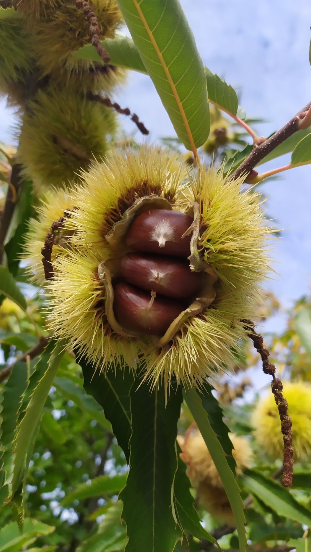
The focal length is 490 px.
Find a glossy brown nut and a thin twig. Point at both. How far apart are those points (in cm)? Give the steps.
Glossy brown nut: at (160, 275), depth: about 16.5 cm
Thin twig: at (279, 403), depth: about 16.2 cm
Offset across the image: about 5.8 cm
Depth offset = 16.5 - 16.2 = 0.3 cm
Total distance = sqrt(offset across the image^2 + depth offset^2) = sqrt(5.8^2 + 0.3^2) = 5.8 cm
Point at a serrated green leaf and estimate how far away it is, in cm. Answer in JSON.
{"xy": [35, 413], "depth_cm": 18.5}
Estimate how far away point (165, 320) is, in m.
0.165
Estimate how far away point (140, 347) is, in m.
0.177
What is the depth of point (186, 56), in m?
0.172
